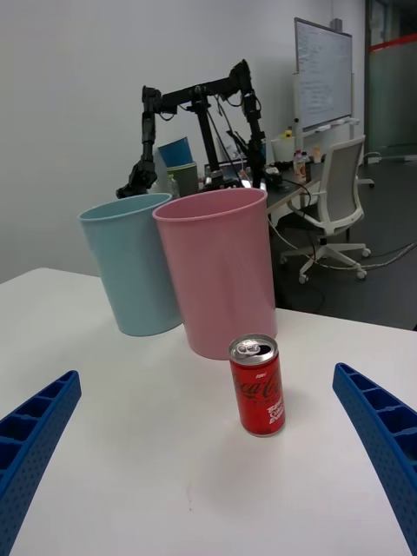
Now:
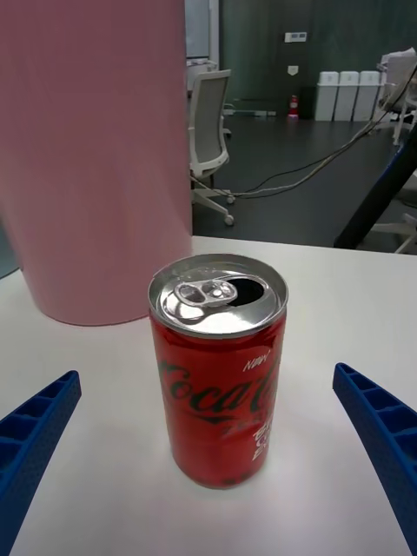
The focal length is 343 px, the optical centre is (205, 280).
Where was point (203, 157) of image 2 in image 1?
[336, 216]
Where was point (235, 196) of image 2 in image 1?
[371, 250]
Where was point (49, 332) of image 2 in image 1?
[194, 359]
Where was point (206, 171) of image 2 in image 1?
[338, 229]
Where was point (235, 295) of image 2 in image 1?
[259, 351]
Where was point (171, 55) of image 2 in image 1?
[256, 237]
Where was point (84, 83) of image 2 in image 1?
[216, 257]
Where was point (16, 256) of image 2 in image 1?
[183, 320]
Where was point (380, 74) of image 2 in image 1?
out of view
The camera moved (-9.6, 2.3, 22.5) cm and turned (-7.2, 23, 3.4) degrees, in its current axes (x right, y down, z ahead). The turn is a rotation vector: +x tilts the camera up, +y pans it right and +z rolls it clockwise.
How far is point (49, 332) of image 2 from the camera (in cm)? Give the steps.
Match in image 1: (194, 359)
Lens distortion: small
Corrected for the turn = (194, 359) rotated by (7.2, -23, -3.4) degrees = (52, 324)
Parallax in y = 324 - 332 = -8 px, too small to triangulate
Depth by eye ≈ 26.3 cm
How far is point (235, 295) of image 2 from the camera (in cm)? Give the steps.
Match in image 1: (259, 351)
Lens distortion: small
Corrected for the turn = (259, 351) rotated by (7.2, -23, -3.4) degrees = (122, 308)
Parallax in x = 122 - 235 = -113 px
Pixels from centre = 122 - 205 = -83 px
Depth = (focal length * move right - pixels from centre * move ahead) / parallax = (343 * (-9.6) - (-83) * 22.5) / (-113) = (-3292.8 - (-1867.5)) / (-113) = -1425.3 / (-113) = 12.6 cm
